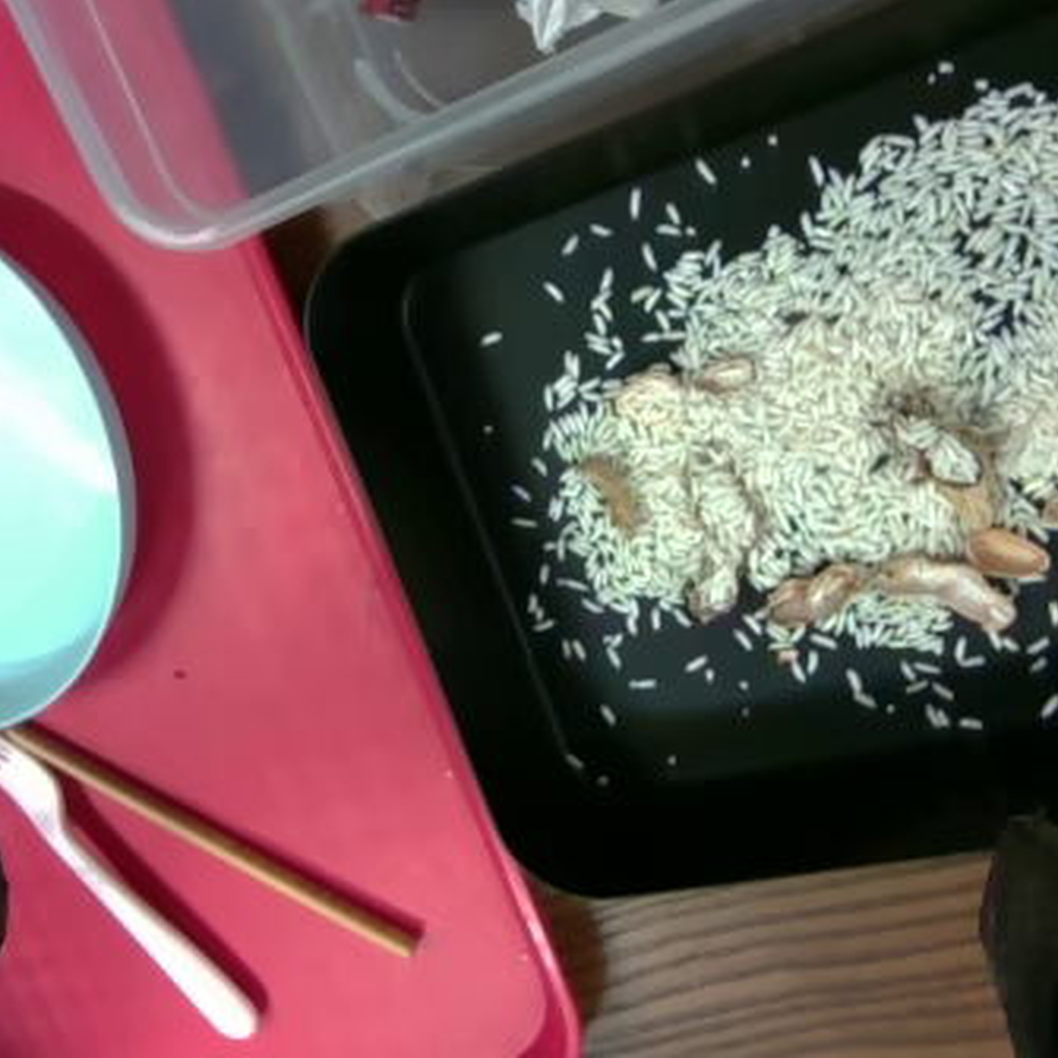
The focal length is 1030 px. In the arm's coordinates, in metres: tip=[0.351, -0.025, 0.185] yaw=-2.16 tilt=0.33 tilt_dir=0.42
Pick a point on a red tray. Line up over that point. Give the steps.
Red tray: at (260, 699)
Spot straight below the gripper: (699, 448)
Error right in the image ≈ -0.139 m
Error up in the image ≈ -0.096 m
Image right, in the arm's axes = (cos(yaw), sin(yaw)) = (cos(-2.16), sin(-2.16)) = (-0.556, -0.831)
Image up, in the arm's axes = (-sin(yaw), cos(yaw)) = (0.831, -0.556)
Move = error right · image right + error up · image up = -0.139 · (-0.556, -0.831) + (-0.096) · (0.831, -0.556) = (-0.002, 0.169) m
Target = tip + move = (0.351, -0.025) + (-0.002, 0.169) = (0.349, 0.144) m
Distance to move = √((-0.002)² + 0.169²) = 0.169 m
Lined up before the move (within 0.02 m)? 0.169 ≥ 0.02, so no
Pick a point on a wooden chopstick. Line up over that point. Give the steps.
Wooden chopstick: at (393, 936)
Spot straight below the gripper: (699, 448)
Error right in the image ≈ -0.093 m
Error up in the image ≈ -0.175 m
Image right, in the arm's axes = (cos(yaw), sin(yaw)) = (cos(-2.16), sin(-2.16)) = (-0.556, -0.831)
Image up, in the arm's axes = (-sin(yaw), cos(yaw)) = (0.831, -0.556)
Move = error right · image right + error up · image up = -0.093 · (-0.556, -0.831) + (-0.175) · (0.831, -0.556) = (-0.094, 0.175) m
Target = tip + move = (0.351, -0.025) + (-0.094, 0.175) = (0.257, 0.150) m
Distance to move = √((-0.094)² + 0.175²) = 0.199 m
Lined up before the move (within 0.02 m)? 0.199 ≥ 0.02, so no
